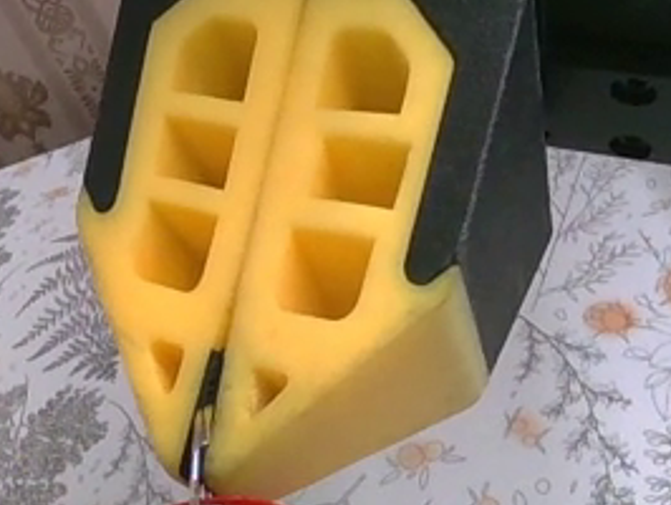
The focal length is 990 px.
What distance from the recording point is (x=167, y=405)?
4.61 inches

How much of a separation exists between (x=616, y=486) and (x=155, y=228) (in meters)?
0.31

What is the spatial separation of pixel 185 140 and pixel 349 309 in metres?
0.03

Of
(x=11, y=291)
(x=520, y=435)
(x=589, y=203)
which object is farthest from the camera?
(x=11, y=291)

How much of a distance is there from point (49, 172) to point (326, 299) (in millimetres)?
636

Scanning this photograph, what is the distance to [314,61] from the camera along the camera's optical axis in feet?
0.39

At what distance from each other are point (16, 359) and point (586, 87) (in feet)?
1.58

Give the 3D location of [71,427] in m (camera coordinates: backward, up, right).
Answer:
(-0.510, -0.093, -0.140)

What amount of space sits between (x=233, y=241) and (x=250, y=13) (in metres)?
0.03

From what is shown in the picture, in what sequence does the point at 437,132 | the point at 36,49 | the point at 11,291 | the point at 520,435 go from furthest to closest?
the point at 36,49 > the point at 11,291 > the point at 520,435 > the point at 437,132

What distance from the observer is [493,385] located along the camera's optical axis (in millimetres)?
444

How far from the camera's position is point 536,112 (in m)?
0.13

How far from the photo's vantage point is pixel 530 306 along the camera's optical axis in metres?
0.47

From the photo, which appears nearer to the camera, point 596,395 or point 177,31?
point 177,31

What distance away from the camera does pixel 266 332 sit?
0.11 metres

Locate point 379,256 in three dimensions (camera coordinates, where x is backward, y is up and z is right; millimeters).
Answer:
(-112, 0, 5)

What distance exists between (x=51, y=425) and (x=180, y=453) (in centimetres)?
42.7

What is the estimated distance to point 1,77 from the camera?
0.76 meters

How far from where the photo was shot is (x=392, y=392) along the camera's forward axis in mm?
120

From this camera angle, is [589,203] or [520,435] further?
[589,203]

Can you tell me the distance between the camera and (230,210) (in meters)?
0.12

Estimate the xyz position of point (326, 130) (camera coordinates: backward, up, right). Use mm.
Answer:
(-116, 14, -1)

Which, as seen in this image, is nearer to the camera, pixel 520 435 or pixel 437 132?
pixel 437 132
